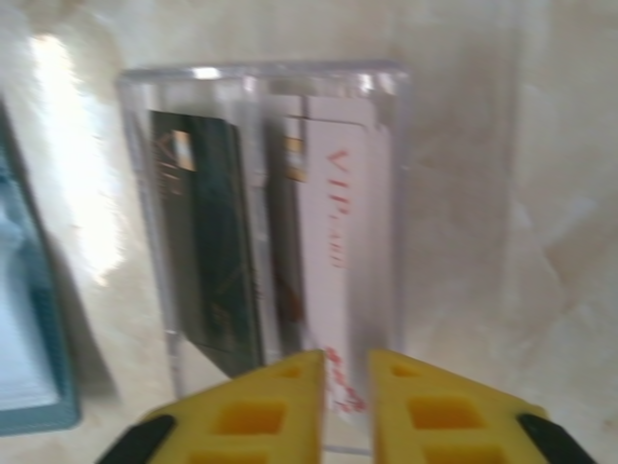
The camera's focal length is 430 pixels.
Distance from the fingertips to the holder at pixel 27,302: 13.3 cm.
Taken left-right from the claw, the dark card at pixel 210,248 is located 4.0 cm to the left.
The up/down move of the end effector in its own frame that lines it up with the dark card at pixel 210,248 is 0.8 cm up.
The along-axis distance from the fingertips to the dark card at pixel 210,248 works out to 3.8 cm.
